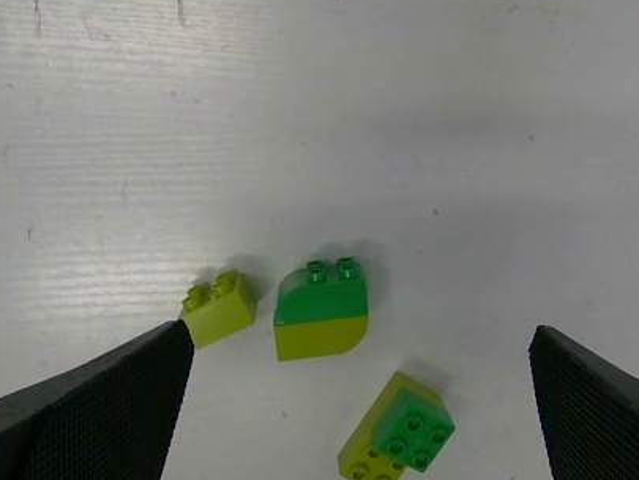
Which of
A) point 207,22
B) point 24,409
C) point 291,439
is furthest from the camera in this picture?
point 291,439

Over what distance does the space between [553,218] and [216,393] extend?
210 millimetres

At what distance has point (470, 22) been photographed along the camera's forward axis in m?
0.306

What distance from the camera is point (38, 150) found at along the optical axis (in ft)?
1.029

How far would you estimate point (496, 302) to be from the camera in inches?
13.45

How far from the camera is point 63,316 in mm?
334

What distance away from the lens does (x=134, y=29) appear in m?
0.302

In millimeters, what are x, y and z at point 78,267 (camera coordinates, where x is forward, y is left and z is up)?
(328, 122, -14)

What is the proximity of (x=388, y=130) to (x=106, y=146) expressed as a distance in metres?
0.140

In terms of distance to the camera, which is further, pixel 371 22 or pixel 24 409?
pixel 371 22

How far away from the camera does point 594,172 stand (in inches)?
12.84

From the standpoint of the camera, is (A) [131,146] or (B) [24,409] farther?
(A) [131,146]

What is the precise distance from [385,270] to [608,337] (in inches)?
5.59

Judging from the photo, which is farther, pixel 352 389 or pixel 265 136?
pixel 352 389

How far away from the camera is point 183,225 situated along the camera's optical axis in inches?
12.79

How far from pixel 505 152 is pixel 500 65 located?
1.75 inches

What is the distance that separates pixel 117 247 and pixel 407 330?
160mm

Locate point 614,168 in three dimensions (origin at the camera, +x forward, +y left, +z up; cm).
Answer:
(32.6, -16.2, 4.0)

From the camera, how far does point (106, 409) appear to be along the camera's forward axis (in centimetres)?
11.0

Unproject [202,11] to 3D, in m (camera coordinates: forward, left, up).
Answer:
(0.301, 0.054, 0.108)

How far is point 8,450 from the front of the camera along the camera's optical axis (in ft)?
0.272

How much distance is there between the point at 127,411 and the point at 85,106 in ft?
0.747

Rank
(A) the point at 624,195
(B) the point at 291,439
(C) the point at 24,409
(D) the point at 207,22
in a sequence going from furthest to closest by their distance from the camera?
1. (B) the point at 291,439
2. (A) the point at 624,195
3. (D) the point at 207,22
4. (C) the point at 24,409
